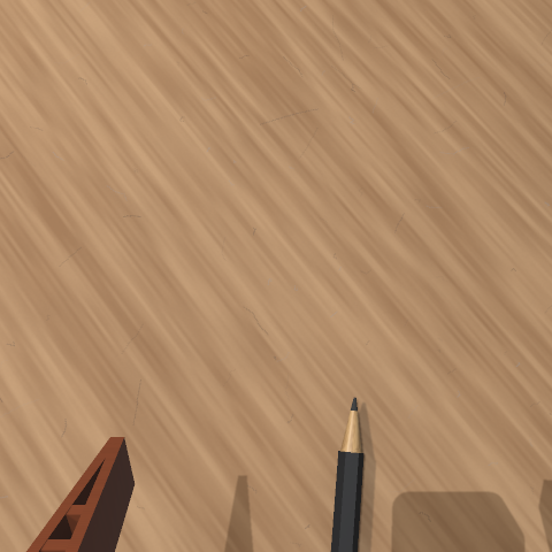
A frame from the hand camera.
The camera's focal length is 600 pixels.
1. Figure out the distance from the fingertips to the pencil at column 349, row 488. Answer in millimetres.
91 mm
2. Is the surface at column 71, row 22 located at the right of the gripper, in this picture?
no
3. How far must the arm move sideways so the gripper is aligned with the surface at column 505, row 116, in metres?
0.070 m to the right
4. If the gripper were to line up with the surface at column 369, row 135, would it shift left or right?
right
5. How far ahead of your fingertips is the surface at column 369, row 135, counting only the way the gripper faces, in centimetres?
16.0 cm
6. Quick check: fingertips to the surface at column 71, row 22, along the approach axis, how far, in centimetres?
19.4 cm
